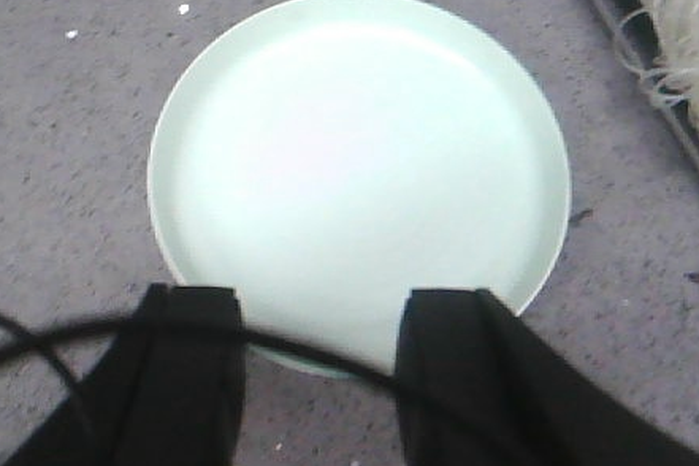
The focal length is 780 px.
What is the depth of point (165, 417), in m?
0.082
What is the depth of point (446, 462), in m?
0.082
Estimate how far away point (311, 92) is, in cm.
37.4
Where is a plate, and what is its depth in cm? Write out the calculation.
Location: (357, 151)
Edge pixels: (165, 108), (561, 238)
Apparent size = √((561 − 165)² + (238 − 108)²) = 417 px
Actual size ≈ 18.3 cm
Depth = focal length × actual size ÷ apparent size = 780 × 18.3 ÷ 417 = 34.2 cm
